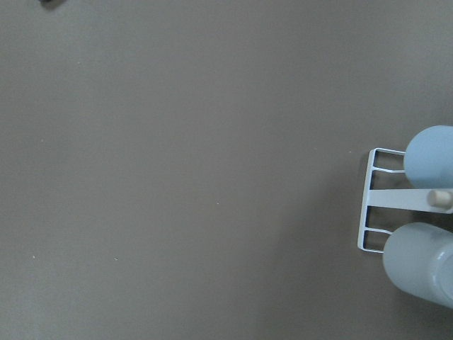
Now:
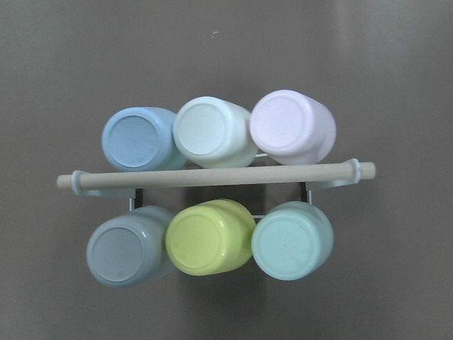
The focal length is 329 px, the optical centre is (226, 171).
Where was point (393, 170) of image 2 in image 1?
out of view
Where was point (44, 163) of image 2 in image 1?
[283, 153]
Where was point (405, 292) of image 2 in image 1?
out of view
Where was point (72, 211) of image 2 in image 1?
[304, 205]
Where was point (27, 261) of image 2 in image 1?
[255, 245]
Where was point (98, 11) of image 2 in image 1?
[355, 10]
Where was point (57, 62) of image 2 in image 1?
[309, 55]
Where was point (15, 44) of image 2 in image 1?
[269, 29]
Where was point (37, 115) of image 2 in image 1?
[282, 103]
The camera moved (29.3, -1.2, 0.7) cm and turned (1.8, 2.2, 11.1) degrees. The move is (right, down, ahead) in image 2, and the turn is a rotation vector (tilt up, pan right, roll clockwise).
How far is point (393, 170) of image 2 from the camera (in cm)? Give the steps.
Same point in image 1: out of view, so can't triangulate
Estimated depth ≈ 43.3 cm
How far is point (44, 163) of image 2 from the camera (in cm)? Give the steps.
Same point in image 1: (283, 153)
Lens distortion: small
Without the rotation = (283, 153) rotated by (-1.8, -2.2, -11.1) degrees = (267, 154)
Parallax in x = 267 - 44 = 223 px
Pixels from centre = 267 - 226 = 41 px
Depth = (focal length · move right - pixels from centre · move ahead) / parallax = (329 · 29.3 - 41 · 0.7) / 223 = (9639.7 - 28.7) / 223 = 9611 / 223 = 43.1 cm
